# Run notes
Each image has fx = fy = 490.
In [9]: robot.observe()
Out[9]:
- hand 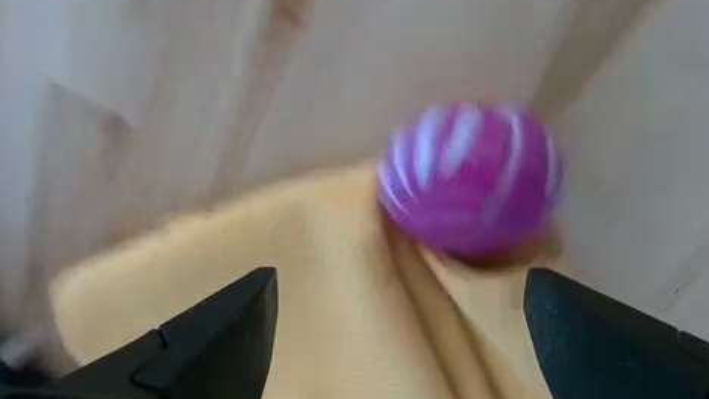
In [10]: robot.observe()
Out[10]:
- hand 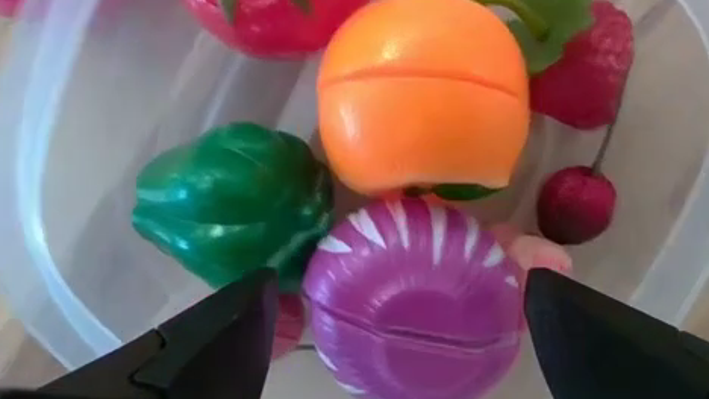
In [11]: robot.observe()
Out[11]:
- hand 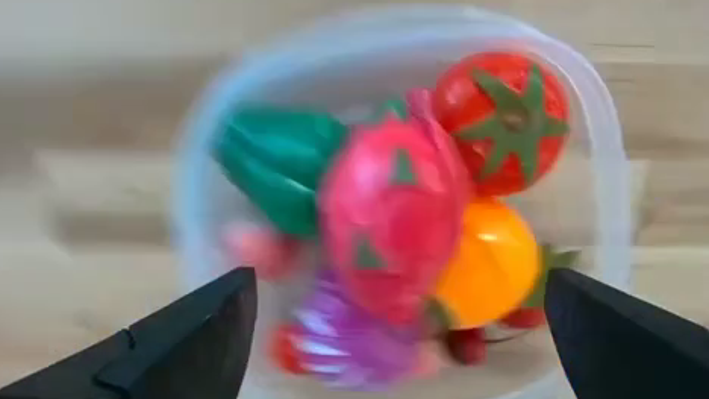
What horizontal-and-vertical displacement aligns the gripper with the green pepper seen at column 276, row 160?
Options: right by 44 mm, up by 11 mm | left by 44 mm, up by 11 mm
left by 44 mm, up by 11 mm
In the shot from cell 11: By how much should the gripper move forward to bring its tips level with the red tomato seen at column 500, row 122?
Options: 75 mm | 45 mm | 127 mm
75 mm
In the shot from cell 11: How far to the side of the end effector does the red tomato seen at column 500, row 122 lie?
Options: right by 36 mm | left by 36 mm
right by 36 mm
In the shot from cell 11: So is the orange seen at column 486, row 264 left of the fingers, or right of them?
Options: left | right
right
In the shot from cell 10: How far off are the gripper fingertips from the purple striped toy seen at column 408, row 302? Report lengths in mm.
7 mm.
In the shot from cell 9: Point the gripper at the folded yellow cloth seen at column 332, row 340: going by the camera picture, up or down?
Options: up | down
down
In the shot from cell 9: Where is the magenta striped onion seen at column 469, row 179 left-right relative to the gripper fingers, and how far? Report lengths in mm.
Right by 19 mm.
